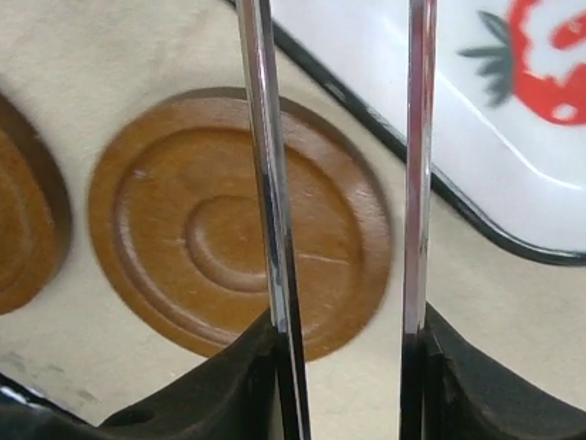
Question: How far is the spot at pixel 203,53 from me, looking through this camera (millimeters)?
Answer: 179 millimeters

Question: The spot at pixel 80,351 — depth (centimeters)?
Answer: 25.6 centimeters

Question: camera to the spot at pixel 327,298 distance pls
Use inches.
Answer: 8.0 inches

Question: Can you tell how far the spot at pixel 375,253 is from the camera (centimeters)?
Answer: 18.8 centimeters

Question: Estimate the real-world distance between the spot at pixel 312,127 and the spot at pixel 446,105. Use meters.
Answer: 0.041 meters

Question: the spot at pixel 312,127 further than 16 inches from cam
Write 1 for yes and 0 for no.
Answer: 0

